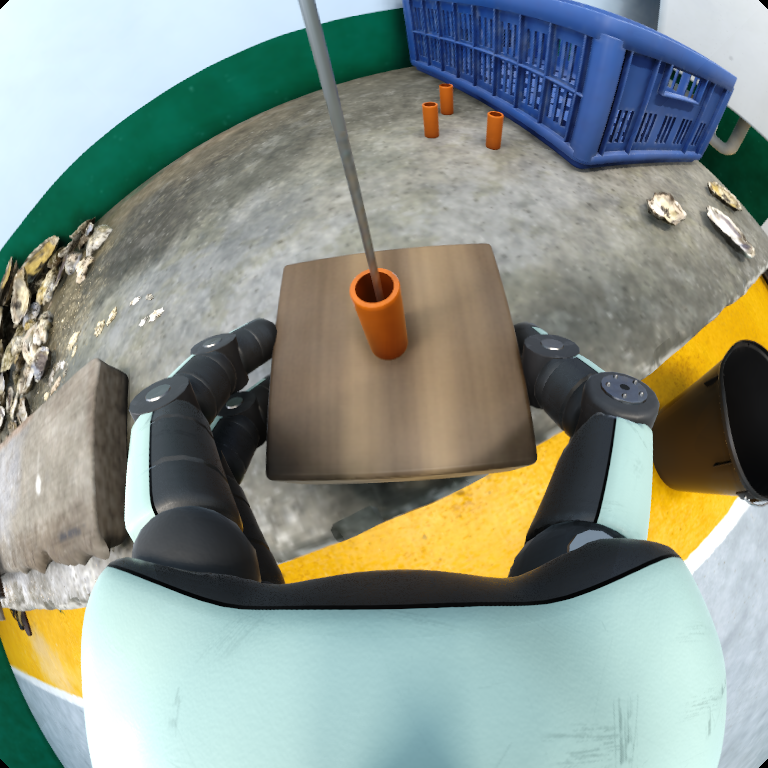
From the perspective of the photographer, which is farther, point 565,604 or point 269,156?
point 269,156

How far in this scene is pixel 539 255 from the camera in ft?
0.67

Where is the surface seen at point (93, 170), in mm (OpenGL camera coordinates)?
(-483, 355, -295)

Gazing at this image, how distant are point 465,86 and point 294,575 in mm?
863

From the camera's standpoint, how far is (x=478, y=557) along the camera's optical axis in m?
0.51

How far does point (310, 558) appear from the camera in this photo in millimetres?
554

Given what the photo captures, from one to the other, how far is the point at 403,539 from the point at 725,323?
1077 millimetres

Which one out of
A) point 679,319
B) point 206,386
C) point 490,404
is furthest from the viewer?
point 679,319

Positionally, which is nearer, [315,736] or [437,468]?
[315,736]

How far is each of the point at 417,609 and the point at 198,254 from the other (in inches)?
13.09

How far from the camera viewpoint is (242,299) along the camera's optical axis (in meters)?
0.23

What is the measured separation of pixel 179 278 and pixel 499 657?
0.34m

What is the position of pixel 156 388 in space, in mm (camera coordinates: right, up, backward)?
(-74, -1, -87)

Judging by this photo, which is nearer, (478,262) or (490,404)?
(490,404)

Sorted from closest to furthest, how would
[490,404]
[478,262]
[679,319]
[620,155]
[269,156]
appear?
[490,404]
[478,262]
[679,319]
[620,155]
[269,156]

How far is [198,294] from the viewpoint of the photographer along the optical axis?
242 millimetres

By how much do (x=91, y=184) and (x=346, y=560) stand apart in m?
0.83

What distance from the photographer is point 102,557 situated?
0.14 meters

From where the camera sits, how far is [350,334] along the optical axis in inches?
5.46

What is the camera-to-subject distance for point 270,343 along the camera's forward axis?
0.14m

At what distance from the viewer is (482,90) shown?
0.27m

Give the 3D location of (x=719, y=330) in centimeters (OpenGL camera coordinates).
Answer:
(95.8, 15.3, -55.7)

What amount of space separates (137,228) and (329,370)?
41.6 cm
